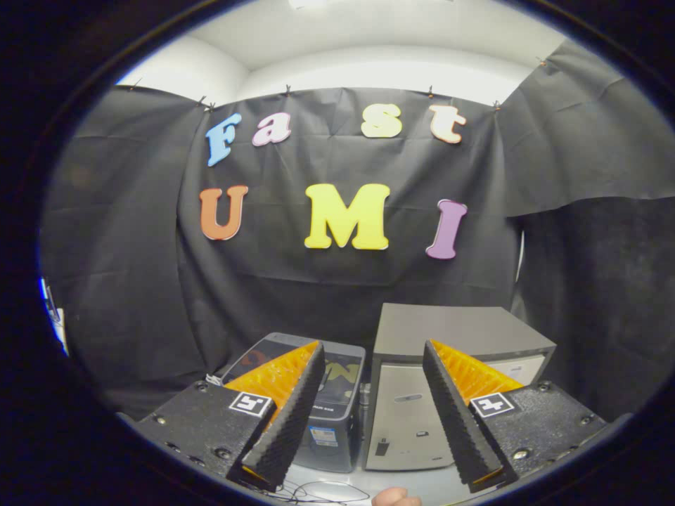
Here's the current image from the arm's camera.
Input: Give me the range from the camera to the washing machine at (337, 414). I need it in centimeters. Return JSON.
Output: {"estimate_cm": 41.9}
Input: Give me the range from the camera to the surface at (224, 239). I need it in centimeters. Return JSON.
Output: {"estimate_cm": 91.8}
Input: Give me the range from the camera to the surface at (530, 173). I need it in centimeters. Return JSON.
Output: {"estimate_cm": 58.6}
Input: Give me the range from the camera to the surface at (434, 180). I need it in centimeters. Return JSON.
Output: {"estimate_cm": 77.5}
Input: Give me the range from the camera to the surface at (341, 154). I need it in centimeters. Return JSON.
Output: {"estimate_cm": 81.4}
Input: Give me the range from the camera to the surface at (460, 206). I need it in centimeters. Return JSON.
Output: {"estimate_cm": 76.5}
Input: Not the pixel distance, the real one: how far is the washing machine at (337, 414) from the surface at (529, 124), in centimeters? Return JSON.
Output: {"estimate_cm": 132.3}
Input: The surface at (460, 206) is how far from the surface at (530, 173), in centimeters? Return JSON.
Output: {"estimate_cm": 35.9}
